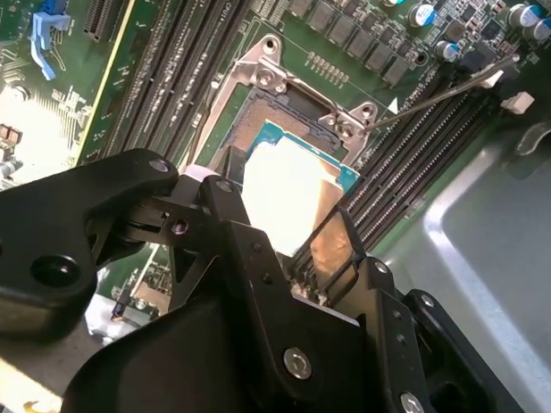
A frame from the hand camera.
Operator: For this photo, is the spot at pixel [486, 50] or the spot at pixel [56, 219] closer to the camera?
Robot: That's the spot at pixel [56, 219].
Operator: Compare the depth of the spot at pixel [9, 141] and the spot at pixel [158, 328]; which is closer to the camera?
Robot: Going with the spot at pixel [158, 328].
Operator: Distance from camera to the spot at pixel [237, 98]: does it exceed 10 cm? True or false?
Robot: true
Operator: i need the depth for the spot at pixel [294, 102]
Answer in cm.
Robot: Approximately 17.0 cm.
